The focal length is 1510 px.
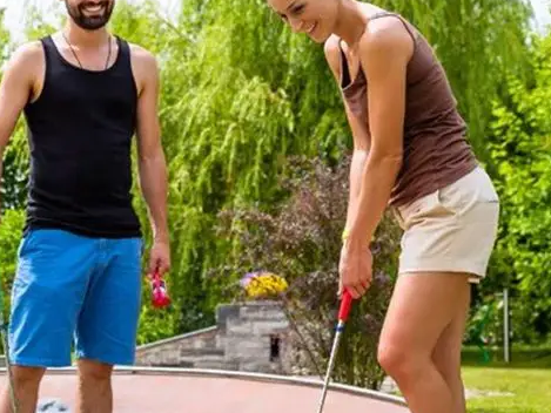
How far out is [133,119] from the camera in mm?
4872

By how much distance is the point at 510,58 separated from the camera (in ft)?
58.3

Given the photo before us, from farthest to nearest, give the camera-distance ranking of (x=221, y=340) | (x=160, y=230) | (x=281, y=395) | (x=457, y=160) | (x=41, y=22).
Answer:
(x=41, y=22)
(x=221, y=340)
(x=281, y=395)
(x=160, y=230)
(x=457, y=160)

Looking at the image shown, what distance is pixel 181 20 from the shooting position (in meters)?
18.6

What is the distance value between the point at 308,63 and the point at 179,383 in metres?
8.73

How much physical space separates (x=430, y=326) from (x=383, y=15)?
2.76 ft

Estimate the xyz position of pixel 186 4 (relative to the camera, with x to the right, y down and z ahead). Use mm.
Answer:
(-1078, -2446, 18312)

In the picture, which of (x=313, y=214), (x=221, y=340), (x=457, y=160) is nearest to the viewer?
(x=457, y=160)

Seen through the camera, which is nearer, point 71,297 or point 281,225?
point 71,297

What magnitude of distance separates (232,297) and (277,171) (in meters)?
1.56

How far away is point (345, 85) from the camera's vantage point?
165 inches

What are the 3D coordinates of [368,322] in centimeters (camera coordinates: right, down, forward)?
(65, 81, 1057)

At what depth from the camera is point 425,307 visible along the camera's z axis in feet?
13.3

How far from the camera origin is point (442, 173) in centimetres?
406

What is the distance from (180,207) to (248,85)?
1602 millimetres

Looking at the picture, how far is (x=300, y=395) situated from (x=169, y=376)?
1307mm

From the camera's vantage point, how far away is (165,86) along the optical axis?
18.1 meters

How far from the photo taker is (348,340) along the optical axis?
1089 cm

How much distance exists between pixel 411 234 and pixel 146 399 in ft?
15.6

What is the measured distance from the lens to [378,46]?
3945mm

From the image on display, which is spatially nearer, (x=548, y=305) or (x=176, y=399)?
(x=176, y=399)

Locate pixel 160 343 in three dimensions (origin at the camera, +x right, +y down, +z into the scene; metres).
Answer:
(-1.20, 1.43, 15.72)

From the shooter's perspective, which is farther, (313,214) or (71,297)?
(313,214)
